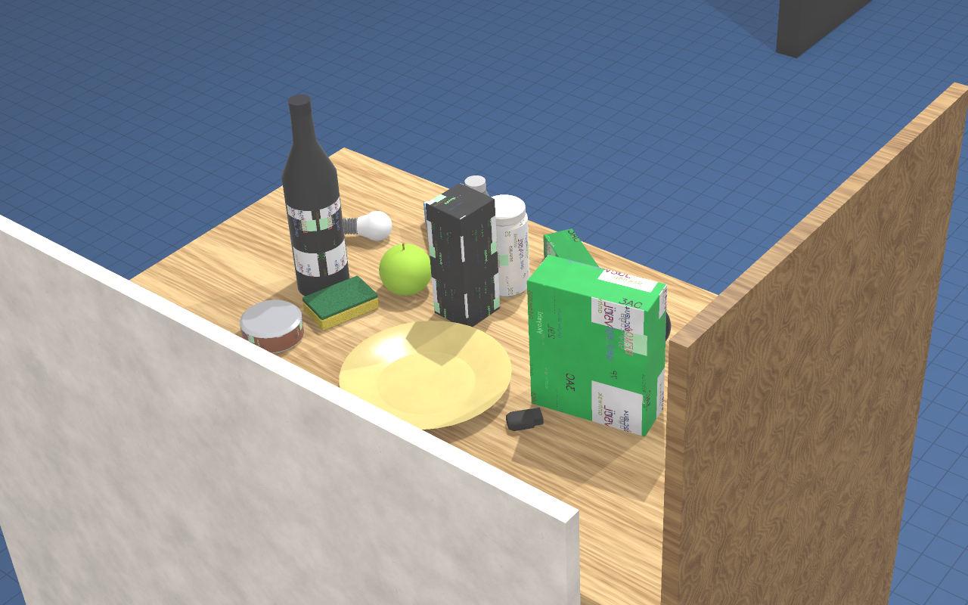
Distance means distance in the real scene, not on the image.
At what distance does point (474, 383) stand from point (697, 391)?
60.9 centimetres

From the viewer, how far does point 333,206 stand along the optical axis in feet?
6.862

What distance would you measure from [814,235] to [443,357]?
2.180 feet

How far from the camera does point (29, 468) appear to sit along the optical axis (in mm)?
2032

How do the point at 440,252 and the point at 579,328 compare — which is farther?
the point at 440,252

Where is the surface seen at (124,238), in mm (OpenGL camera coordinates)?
(-818, 145, -3456)

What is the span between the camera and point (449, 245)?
202.6cm

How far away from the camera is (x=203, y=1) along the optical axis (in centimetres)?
446.6

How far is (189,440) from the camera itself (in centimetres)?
168.9

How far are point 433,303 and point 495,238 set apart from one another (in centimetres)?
13.7

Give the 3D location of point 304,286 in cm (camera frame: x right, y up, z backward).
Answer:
(-25.6, 2.3, -216.2)

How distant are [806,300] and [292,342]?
78.3 cm

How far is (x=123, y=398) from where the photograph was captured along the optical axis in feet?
5.717

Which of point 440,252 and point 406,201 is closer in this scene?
point 440,252

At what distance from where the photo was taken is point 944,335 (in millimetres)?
3031

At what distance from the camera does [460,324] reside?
207.0 centimetres

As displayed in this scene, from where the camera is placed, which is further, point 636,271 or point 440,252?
point 636,271
